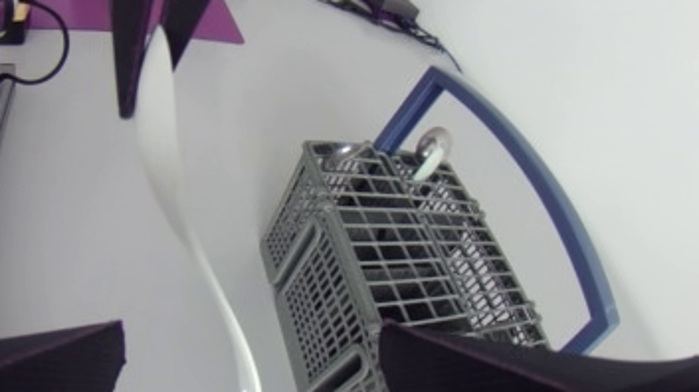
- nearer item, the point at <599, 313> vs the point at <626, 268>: point at <599, 313>
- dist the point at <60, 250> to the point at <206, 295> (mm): 125
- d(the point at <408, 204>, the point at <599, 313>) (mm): 169
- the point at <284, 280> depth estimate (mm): 359
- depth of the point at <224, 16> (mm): 709
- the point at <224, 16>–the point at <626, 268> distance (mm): 826
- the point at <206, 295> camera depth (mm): 338
